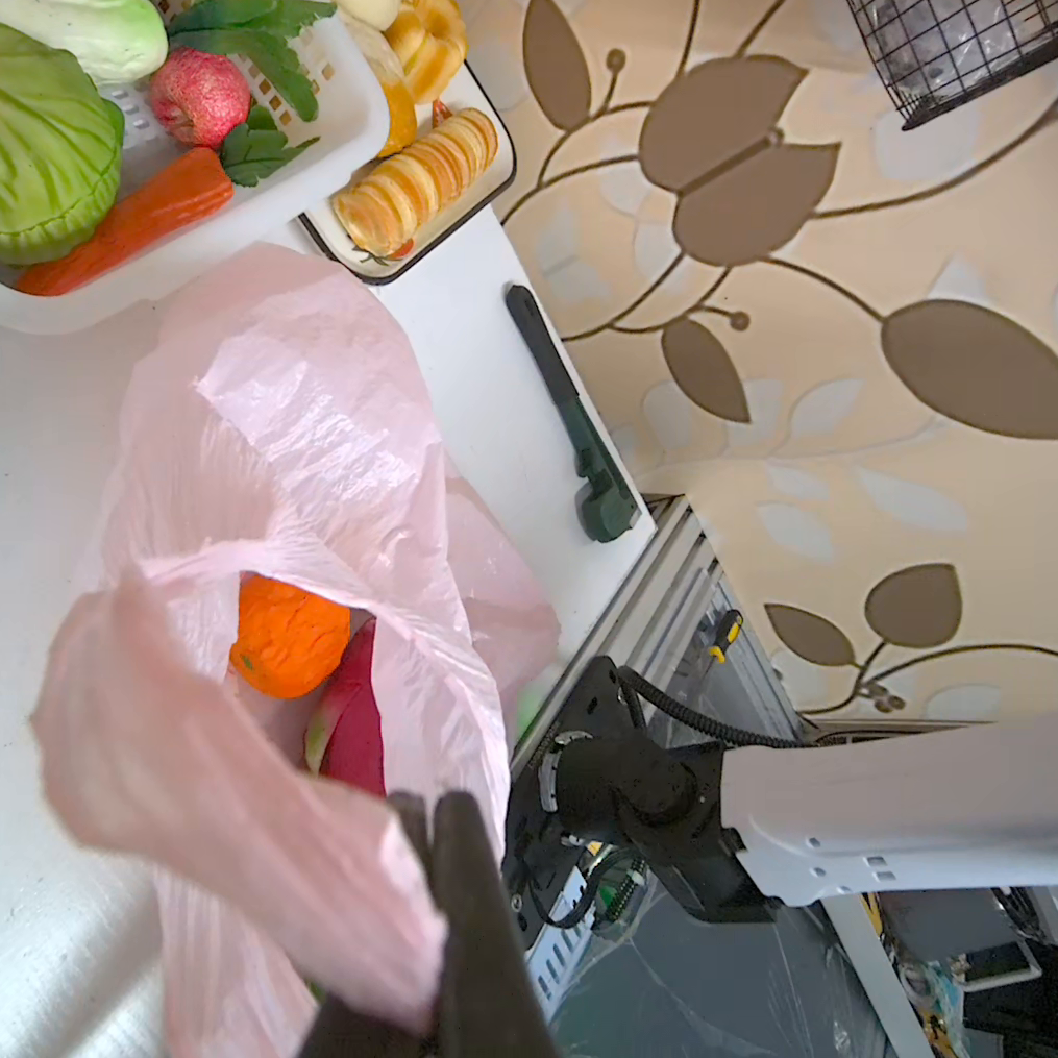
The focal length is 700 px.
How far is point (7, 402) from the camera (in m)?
0.344
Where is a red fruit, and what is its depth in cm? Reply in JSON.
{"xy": [200, 95], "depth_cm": 39.1}
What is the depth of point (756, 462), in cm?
66.0
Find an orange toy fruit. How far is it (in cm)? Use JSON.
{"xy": [291, 642], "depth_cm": 36.2}
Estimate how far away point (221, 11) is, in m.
0.377
